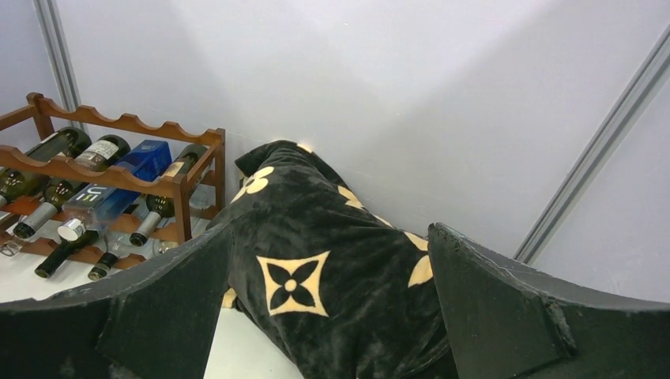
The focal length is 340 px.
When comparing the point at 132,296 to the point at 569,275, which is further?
the point at 569,275

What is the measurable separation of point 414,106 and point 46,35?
87.9cm

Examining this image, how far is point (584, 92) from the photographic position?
0.572m

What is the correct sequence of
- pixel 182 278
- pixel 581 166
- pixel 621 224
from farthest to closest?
pixel 581 166
pixel 621 224
pixel 182 278

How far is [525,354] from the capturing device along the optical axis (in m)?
0.074

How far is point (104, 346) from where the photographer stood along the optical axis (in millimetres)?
65

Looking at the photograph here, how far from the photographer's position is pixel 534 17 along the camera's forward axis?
54.5cm

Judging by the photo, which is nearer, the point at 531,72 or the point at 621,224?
the point at 621,224

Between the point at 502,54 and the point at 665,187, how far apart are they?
30.4cm

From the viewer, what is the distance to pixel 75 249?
719 millimetres

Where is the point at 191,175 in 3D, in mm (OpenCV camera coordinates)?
(-267, -28, 642)

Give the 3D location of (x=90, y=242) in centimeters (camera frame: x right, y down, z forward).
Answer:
(-53.2, 11.4, 74.2)

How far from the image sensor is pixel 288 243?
59.6 cm

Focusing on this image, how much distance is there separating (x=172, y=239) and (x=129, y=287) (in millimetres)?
648

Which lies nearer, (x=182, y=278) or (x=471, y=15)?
(x=182, y=278)

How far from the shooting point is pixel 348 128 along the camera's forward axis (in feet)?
2.432

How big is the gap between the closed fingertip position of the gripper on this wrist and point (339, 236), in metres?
0.451

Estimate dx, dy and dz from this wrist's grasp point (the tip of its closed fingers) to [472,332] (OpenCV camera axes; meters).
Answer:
(0.044, 0.026, -0.047)

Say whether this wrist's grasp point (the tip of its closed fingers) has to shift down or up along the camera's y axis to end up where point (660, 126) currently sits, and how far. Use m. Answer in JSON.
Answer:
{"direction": "up", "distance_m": 0.108}

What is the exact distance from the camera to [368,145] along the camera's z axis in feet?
2.447

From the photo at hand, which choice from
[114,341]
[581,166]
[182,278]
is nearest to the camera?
[114,341]

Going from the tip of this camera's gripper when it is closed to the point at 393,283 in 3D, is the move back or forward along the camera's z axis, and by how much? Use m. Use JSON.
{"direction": "forward", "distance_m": 0.385}

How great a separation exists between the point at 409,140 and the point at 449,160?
92 mm

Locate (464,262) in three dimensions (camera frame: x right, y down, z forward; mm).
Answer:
(41, 23, 108)

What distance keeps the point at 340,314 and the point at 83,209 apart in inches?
18.79

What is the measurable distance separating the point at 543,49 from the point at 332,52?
369mm

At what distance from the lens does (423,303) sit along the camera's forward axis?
517 mm
